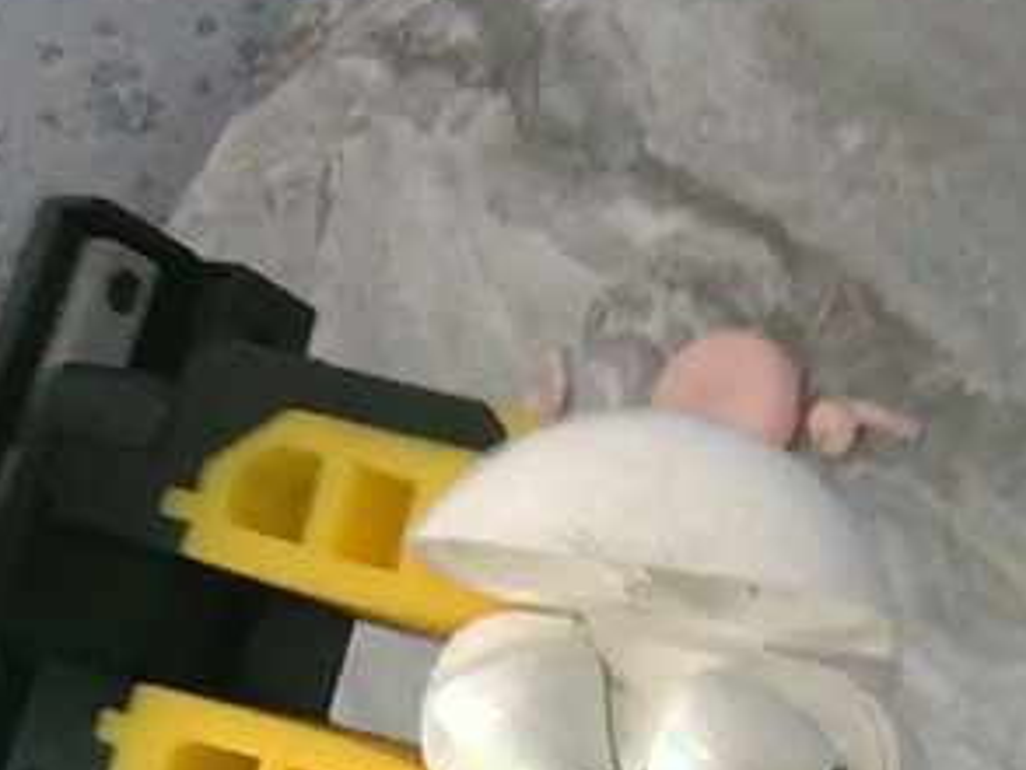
### Which is longer, physically speaking: the half-hidden earbud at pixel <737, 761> or the charging case lid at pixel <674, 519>? Return JSON.
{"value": "charging case lid"}

### Assuming the half-hidden earbud stays put, should the pink round disc be carried down or up in the picture to reach it? Return JSON.
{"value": "down"}

### Hey, how would you shift the half-hidden earbud at pixel <737, 761> so it ends up where the charging case lid at pixel <674, 519> is? Use the camera's left/right, up/down and forward/back. [centimeters] Count right and up and forward as positive. Return JSON.
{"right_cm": -0.6, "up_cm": 2.1, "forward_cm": 0.0}

### quick depth q: does the charging case lid need to go farther from the cam or closer to the cam to get to the pink round disc? Return JSON.
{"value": "farther"}

